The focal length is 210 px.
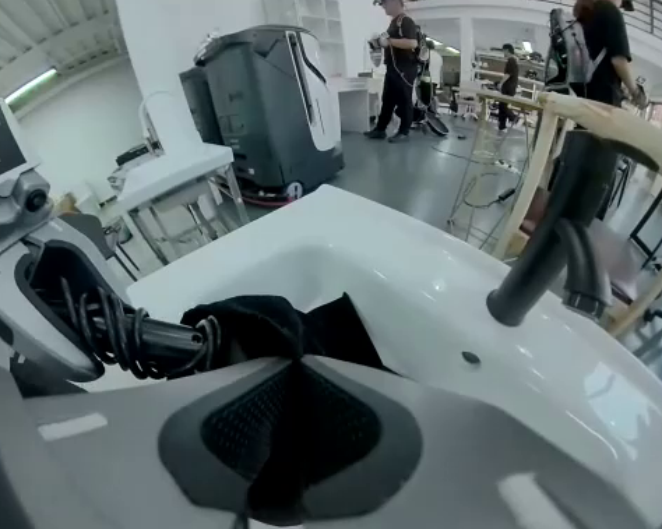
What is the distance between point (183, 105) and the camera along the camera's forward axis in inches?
38.67

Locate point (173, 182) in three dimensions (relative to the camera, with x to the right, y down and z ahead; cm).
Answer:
(-58.1, -31.1, 62.9)

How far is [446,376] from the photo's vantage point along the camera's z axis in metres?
0.229

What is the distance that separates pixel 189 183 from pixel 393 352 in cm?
89.7

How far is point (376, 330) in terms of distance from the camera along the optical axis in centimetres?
29.7

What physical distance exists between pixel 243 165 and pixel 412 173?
52.89 inches

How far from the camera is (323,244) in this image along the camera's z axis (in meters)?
0.304

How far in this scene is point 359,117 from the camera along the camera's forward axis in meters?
2.565

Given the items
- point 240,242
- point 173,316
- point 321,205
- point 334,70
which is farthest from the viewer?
point 334,70

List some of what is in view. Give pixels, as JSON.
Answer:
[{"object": "black bag", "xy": [263, 321]}]

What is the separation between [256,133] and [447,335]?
1.306 m

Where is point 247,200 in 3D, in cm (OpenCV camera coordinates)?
(-57.1, -45.0, 135.9)

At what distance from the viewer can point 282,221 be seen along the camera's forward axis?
0.345 metres

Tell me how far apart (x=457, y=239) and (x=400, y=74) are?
2686 millimetres

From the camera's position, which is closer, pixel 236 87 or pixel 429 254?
pixel 429 254

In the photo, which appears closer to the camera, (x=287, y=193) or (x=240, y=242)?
(x=240, y=242)

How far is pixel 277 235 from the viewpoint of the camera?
1.052ft

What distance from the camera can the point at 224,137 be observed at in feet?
3.943
